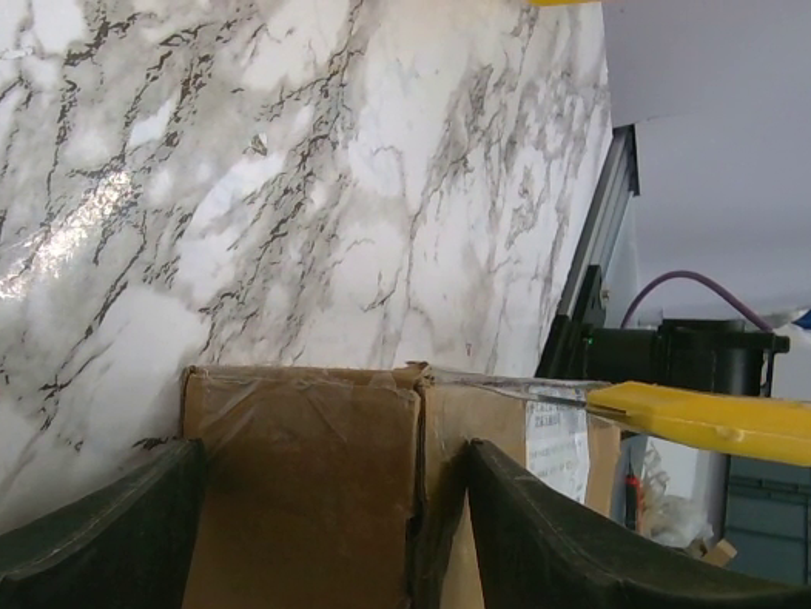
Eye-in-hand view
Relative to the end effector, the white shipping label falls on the right.
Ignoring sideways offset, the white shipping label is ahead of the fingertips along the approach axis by 3 cm.
